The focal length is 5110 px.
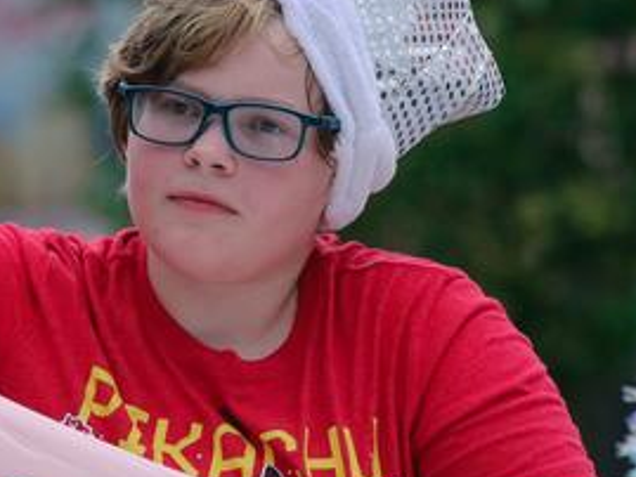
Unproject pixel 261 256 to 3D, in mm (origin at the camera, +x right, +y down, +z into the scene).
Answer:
(-60, 19, 5449)

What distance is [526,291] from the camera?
41.0ft

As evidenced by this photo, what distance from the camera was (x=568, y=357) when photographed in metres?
12.6

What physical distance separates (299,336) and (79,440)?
71 centimetres

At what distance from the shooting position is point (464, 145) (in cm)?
1198

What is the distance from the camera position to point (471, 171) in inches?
473

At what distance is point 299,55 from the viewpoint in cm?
542

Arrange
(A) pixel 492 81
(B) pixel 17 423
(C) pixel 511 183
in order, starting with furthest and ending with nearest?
(C) pixel 511 183 → (A) pixel 492 81 → (B) pixel 17 423

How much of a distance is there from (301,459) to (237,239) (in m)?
0.24

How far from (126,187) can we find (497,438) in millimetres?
569

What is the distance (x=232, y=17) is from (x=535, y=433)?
1.78 feet

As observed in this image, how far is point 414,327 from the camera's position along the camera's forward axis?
18.1 ft

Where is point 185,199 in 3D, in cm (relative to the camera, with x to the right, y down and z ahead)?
(-14, -4, 540)

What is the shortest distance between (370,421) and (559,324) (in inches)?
283

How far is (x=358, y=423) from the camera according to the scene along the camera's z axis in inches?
213

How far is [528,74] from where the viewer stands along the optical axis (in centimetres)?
1240

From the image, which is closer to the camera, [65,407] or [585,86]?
[65,407]

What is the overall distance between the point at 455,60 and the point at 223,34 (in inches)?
16.2

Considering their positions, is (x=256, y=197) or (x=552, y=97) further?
(x=552, y=97)

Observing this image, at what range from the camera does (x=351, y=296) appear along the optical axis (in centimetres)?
568

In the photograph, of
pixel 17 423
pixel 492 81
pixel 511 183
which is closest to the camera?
pixel 17 423

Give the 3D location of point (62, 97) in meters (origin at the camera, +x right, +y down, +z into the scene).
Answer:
(-0.68, -0.37, 13.59)

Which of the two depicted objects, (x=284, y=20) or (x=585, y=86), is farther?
(x=585, y=86)
